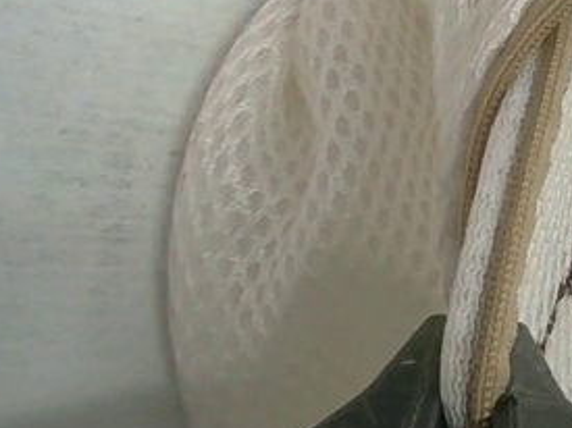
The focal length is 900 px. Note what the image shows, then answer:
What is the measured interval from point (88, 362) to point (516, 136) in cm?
8.9

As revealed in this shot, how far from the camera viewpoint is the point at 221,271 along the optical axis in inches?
6.65

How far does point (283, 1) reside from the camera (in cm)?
17.7

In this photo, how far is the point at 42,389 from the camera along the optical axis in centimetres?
16.2

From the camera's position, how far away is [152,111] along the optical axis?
0.172 m

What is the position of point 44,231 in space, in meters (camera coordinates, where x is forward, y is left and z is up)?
(0.162, 0.038, -0.003)

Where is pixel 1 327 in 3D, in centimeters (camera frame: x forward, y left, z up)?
(15.9, 4.4, -1.8)

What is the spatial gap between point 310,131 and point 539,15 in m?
0.059

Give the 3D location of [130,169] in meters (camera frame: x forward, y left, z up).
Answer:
(0.170, 0.026, 0.008)

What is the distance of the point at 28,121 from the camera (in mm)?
160

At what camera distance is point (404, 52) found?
158 mm

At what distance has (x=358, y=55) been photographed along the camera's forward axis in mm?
161

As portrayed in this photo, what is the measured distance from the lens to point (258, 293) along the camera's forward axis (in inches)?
6.61

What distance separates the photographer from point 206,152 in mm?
169
